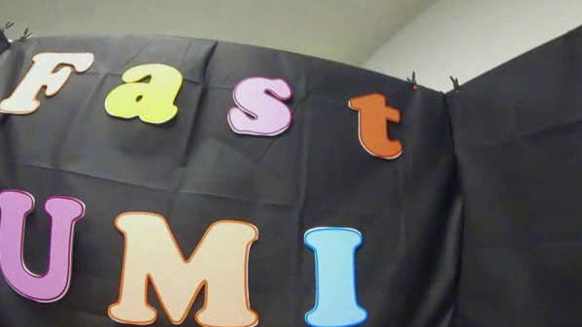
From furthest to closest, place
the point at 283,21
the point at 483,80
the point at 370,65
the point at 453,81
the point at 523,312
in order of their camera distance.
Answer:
the point at 370,65 → the point at 283,21 → the point at 453,81 → the point at 483,80 → the point at 523,312

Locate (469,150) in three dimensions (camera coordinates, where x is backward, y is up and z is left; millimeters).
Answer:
(-1063, 74, -686)

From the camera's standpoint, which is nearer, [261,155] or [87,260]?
[87,260]

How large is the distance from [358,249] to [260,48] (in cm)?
87.2

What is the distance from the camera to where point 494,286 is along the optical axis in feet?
2.470

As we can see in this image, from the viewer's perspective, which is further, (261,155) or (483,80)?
(483,80)

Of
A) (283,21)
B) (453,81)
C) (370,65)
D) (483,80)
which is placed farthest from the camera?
(370,65)

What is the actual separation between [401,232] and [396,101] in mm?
595

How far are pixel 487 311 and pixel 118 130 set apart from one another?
127.0 cm

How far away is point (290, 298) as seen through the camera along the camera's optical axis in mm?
691

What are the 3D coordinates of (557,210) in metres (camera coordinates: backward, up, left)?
(-0.659, -0.123, -0.783)

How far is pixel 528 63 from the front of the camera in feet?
2.905

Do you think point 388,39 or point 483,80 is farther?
point 388,39

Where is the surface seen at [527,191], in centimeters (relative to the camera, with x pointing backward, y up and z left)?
(-78.1, -7.4, -74.9)

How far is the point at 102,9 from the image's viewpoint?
1.888m

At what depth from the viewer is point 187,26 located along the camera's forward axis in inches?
88.97

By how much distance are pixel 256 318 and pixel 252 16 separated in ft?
7.744

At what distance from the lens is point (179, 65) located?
959 mm

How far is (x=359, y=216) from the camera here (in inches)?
33.88

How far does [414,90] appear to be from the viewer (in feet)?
4.041

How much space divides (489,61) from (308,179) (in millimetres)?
1318

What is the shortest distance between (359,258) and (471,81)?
0.990m

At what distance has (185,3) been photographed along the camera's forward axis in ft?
6.600
